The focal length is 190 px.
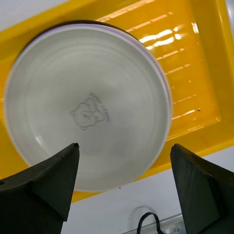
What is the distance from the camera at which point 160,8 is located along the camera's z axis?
271 millimetres

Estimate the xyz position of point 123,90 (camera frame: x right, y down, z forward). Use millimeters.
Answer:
(8, -31, 226)

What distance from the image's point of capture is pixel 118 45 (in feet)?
0.680

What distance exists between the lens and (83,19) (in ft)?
0.841

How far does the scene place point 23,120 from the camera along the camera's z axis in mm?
240

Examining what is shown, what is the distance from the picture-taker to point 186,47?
28.3 cm

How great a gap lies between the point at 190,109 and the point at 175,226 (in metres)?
0.233

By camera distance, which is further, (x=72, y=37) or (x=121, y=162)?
(x=121, y=162)

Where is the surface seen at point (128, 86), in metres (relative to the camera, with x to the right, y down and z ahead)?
(0.014, -0.036, 0.223)

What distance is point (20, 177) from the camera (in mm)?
85

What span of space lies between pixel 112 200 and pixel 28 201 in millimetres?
317

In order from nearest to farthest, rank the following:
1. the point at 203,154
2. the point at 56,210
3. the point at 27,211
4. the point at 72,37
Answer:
the point at 27,211, the point at 56,210, the point at 72,37, the point at 203,154

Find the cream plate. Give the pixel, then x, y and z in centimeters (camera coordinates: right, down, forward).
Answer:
(86, 102), at (-3.7, -1.7, 23.6)

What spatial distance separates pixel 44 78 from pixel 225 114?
0.869 feet

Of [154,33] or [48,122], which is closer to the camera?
[48,122]

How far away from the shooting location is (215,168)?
9.2cm

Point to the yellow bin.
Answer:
(212, 73)

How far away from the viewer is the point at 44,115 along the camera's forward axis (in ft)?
0.794

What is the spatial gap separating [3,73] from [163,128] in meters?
0.248
